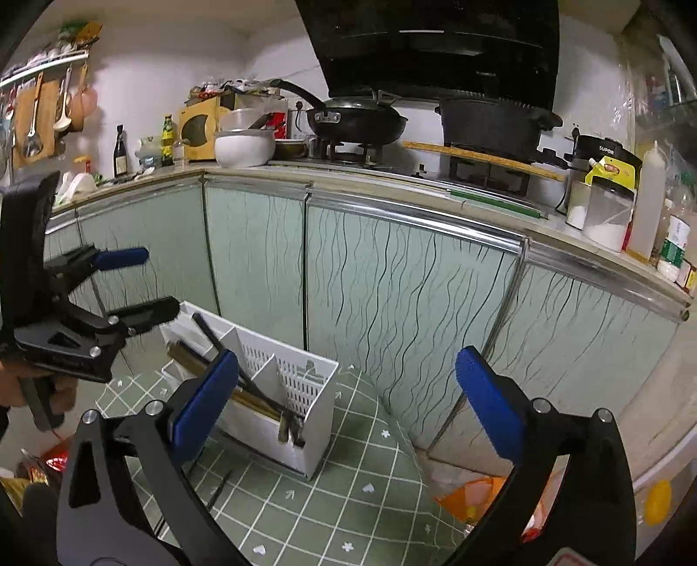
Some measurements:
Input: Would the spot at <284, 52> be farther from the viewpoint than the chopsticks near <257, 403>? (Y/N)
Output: Y.
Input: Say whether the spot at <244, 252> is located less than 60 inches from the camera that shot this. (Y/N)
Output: Y.
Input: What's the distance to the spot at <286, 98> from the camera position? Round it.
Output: 111 centimetres.
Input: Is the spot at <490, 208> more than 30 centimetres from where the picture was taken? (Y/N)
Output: Y.
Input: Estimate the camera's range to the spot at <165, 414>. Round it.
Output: 6 centimetres.
